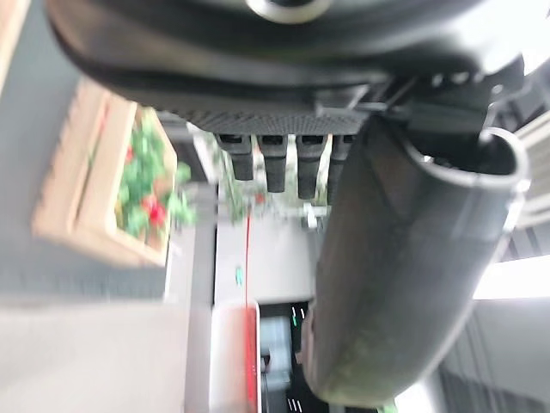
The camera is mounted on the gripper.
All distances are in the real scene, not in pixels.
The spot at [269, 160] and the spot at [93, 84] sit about 656 mm from each other.
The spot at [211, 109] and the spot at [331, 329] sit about 73 mm from each other.
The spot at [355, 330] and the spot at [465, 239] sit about 40 mm from each other.
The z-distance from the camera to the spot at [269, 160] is 156 mm.
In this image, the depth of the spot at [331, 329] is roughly 85 mm.
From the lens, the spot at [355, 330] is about 77 mm away.
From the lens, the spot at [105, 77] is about 51 mm away.
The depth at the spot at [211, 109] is 56 mm.
